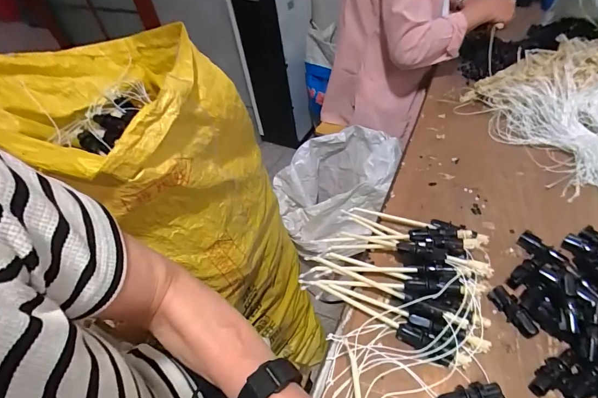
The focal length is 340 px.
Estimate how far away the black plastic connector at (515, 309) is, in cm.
41.5
